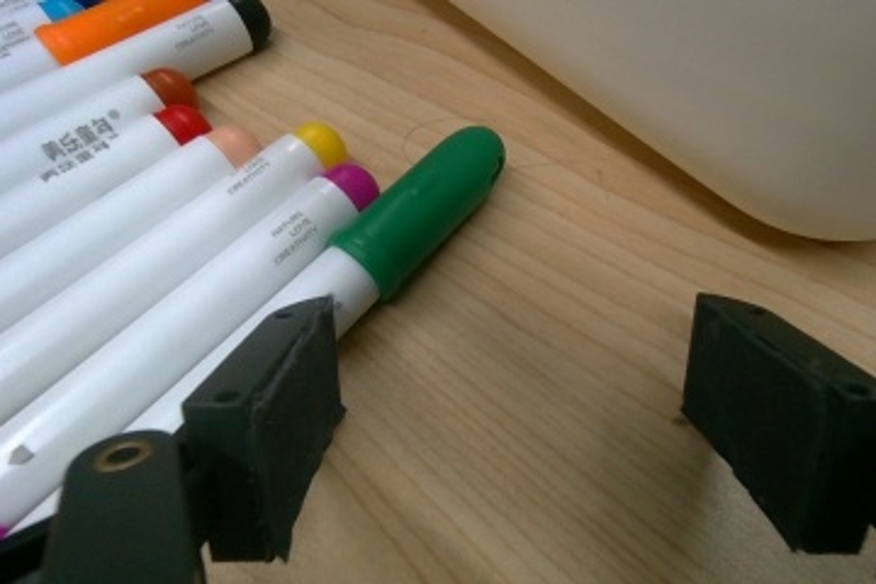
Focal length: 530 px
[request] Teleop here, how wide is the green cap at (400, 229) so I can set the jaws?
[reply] 16 millimetres
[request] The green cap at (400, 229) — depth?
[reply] 109 millimetres
